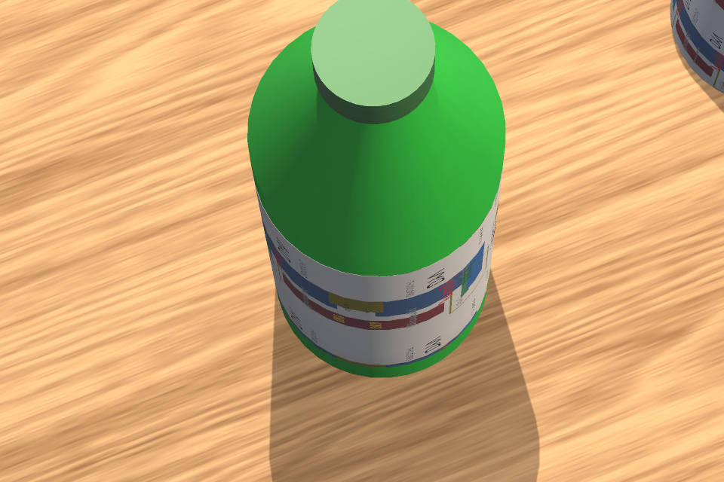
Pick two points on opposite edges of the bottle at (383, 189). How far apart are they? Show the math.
True size ≈ 6.5 cm
Edges: (256, 189), (499, 189)
Apparent size = 499 - 256 = 243 px
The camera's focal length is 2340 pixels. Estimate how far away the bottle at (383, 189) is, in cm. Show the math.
Distance = focal length × true size / apparent size = 2340 × 6.5 / 243 = 62.6 cm
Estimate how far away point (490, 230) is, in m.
0.667
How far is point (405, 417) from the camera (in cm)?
74.7
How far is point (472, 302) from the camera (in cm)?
71.6
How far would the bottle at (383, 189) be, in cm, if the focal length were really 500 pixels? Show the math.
Distance = focal length × true size / apparent size = 500 × 6.5 / 243 = 13.4 cm
